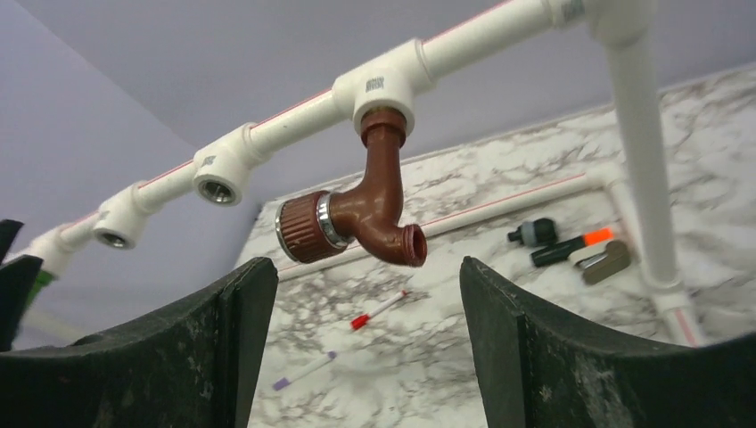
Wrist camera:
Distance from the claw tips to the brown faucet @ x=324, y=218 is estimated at 56 millimeters.
